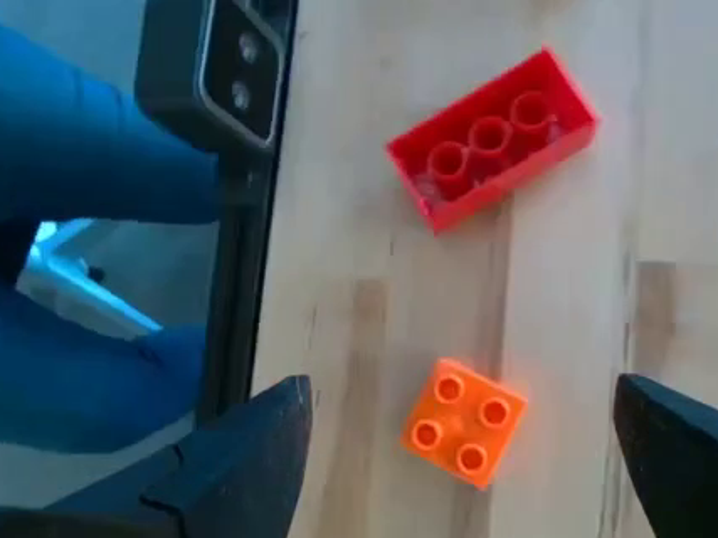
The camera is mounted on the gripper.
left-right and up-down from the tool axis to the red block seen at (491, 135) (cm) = right: 1, up: 4
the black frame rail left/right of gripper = left
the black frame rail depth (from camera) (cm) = 22
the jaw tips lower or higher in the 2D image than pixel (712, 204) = lower
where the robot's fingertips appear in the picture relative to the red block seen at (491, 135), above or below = below
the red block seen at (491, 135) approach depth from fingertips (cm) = 10
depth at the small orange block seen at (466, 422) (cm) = 17
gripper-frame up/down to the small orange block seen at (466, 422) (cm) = down: 4
